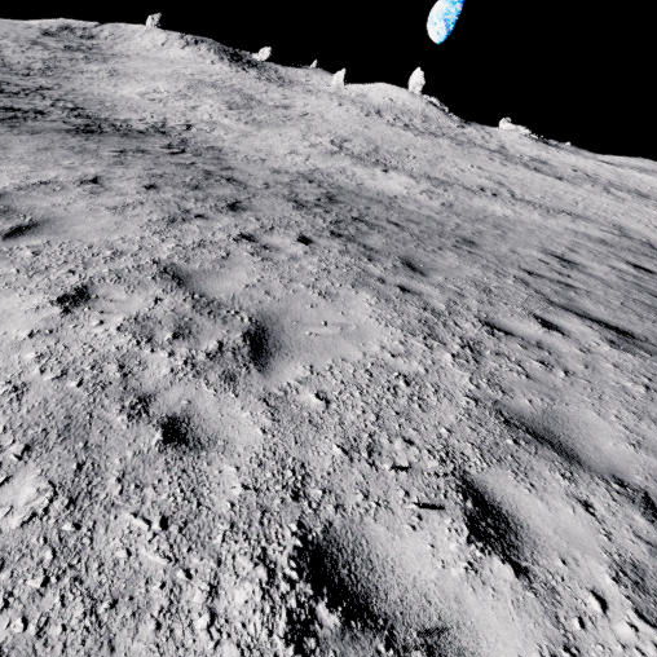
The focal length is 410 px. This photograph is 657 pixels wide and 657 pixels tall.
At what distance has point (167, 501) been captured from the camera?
2244 millimetres

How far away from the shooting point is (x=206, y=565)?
6.43ft

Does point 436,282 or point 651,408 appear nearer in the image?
point 651,408

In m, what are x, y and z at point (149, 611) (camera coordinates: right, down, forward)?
(-0.78, 1.23, 1.75)

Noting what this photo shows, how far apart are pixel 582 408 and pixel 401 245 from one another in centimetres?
546

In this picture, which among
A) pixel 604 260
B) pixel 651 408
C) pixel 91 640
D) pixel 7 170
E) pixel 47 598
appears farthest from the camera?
pixel 604 260

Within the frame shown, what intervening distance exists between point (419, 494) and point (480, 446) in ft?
2.50

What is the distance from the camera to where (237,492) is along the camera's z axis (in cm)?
237

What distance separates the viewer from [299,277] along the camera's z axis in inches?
222

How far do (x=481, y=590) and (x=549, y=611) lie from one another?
0.32 m

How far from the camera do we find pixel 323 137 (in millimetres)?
29190

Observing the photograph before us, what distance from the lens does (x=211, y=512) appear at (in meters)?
2.23

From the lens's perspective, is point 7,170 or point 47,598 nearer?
point 47,598

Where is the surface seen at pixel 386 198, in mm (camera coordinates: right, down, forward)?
(2056, -4661, 15067)

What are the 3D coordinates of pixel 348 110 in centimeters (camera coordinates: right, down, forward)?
(208, -2303, 4454)

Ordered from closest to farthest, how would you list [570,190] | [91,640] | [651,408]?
[91,640] → [651,408] → [570,190]

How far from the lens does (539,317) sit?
6013 millimetres

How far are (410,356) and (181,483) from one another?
2.51 meters

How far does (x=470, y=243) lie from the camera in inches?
409

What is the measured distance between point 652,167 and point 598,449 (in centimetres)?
6338

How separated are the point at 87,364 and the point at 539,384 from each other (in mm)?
4067

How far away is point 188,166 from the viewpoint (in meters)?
12.6

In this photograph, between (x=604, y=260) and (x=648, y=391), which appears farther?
(x=604, y=260)
